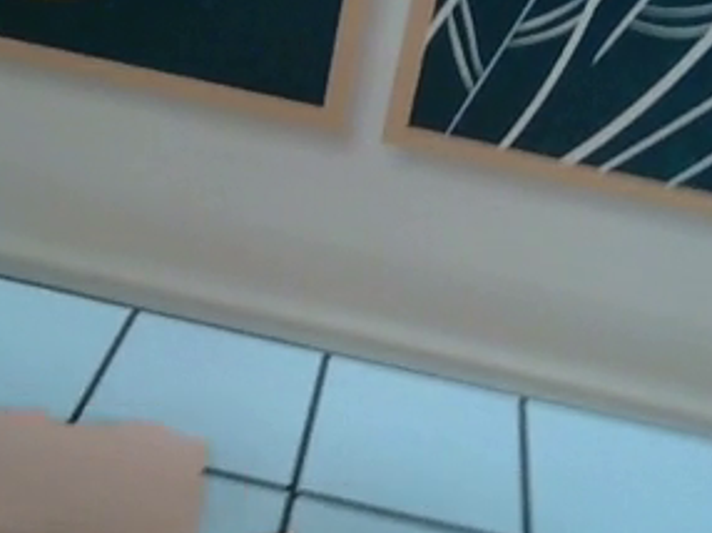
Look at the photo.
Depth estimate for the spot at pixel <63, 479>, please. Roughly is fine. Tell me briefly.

It's roughly 40 centimeters from the lens.

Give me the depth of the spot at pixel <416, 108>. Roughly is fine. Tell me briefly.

Close to 47 centimeters.

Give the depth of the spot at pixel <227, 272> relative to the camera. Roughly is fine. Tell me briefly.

The depth is 53 centimeters.

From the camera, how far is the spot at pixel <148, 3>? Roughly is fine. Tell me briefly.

Estimated at 46 centimeters.

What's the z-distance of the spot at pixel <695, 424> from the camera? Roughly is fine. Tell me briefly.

The camera is 51 centimeters from the spot at pixel <695, 424>.

